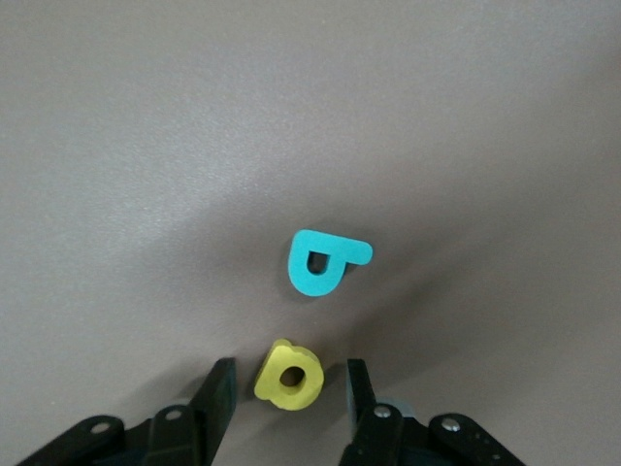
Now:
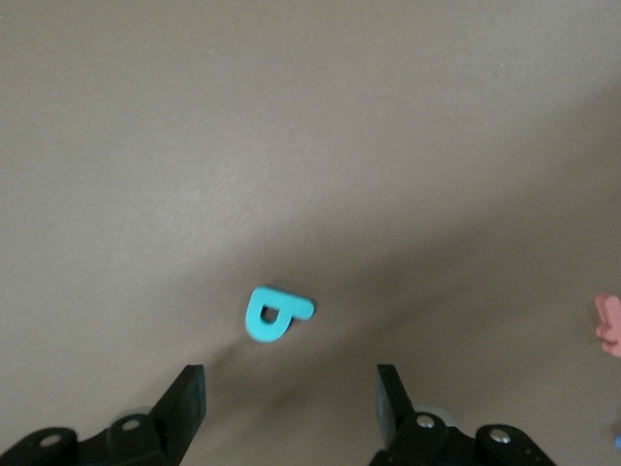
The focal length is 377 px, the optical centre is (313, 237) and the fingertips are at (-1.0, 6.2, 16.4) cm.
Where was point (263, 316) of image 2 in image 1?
[310, 264]
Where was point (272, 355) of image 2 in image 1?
[323, 312]
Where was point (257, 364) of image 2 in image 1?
[306, 324]
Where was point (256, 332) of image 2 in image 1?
[303, 285]
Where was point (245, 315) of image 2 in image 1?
[287, 264]
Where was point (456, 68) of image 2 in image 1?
out of view
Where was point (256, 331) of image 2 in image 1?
[302, 283]
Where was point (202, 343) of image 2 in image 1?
[236, 305]
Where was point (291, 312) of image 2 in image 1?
[345, 257]
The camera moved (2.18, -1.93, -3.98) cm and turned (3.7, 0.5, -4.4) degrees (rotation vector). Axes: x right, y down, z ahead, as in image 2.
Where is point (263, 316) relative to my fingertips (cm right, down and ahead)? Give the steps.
Same point in image 1: (310, 264)
Lens distortion: small
With the camera's turn undone = (310, 264) rotated by (-3.7, -0.5, 4.4) degrees = (304, 288)
Parallax in x = 304 - 263 = 41 px
Pixels from centre = 304 - 313 = -9 px
Depth = (focal length · move right - pixels from centre · move ahead) / parallax = (377 · 2.18 - (-9) · (-3.98)) / 41 = (821.86 - 35.82) / 41 = 786.04 / 41 = 19.2 cm
Right of the camera = (x - centre x) · depth / focal length = (263 - 313) · 19.2 / 377 = -2.5 cm
Down from the camera = (y - centre y) · depth / focal length = (316 - 237) · 19.2 / 377 = 4.0 cm
Offset = (right, down, depth) - fingertips = (-2.5, 4.0, 19.2) - (-1.0, 6.2, 16.4) = (-1.5, -2.2, 2.8) cm
Would closing now pinch that exact spot? no
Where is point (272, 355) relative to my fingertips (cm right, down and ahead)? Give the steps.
Same point in image 1: (323, 312)
Lens distortion: small
With the camera's turn undone = (323, 312) rotated by (-3.7, -0.5, 4.4) degrees = (313, 338)
Parallax in x = 313 - 272 = 41 px
Pixels from centre = 313 - 313 = 0 px
Depth = (focal length · move right - pixels from centre · move ahead) / parallax = (377 · 2.18 - 0 · (-3.98)) / 41 = (821.86 - 0) / 41 = 821.86 / 41 = 20.0 cm
Right of the camera = (x - centre x) · depth / focal length = (272 - 313) · 20.0 / 377 = -2.2 cm
Down from the camera = (y - centre y) · depth / focal length = (355 - 237) · 20.0 / 377 = 6.3 cm
Offset = (right, down, depth) - fingertips = (-2.2, 6.3, 20.0) - (-1.0, 6.2, 16.4) = (-1.2, 0.1, 3.6) cm
Would closing now pinch that exact spot? no
